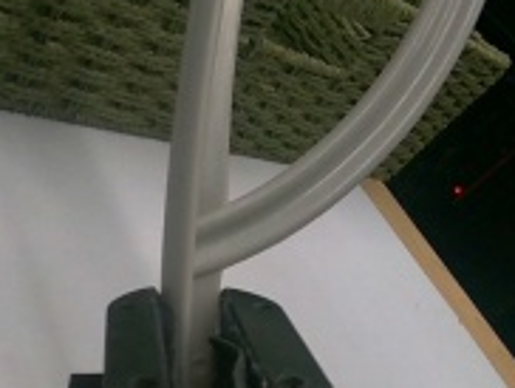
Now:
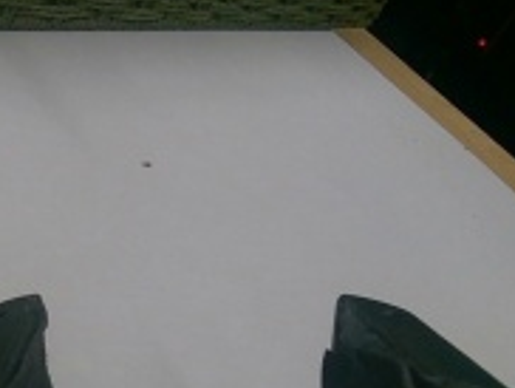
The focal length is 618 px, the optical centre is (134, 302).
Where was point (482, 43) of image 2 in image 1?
[457, 191]
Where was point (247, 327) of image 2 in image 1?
out of view
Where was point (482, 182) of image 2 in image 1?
[472, 359]
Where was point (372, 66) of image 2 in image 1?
[385, 221]
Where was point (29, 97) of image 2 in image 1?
[79, 199]
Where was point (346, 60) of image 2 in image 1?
[364, 211]
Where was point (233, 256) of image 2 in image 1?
out of view
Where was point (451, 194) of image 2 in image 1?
[445, 367]
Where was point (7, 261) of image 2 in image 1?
[39, 380]
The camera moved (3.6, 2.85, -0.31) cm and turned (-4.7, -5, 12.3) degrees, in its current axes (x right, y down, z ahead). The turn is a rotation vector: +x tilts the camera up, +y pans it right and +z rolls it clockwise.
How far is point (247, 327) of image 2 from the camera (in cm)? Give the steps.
In image 1: out of view, so can't triangulate
Depth ≈ 23.8 cm
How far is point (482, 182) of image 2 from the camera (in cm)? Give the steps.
In image 1: (472, 359)
Lens distortion: small
Without the rotation = (472, 359) rotated by (4.7, 5, -12.3) degrees = (545, 227)
Parallax in x = 545 − 482 = 63 px
Pixels from centre = 545 − 134 = 411 px
Depth = (focal length × move right − pixels from centre × move ahead) / parallax = (618 × 3.6 − 411 × (-0.31)) / 63 = (2224.8 − (-127.41)) / 63 = 2352.21 / 63 = 37.3 cm
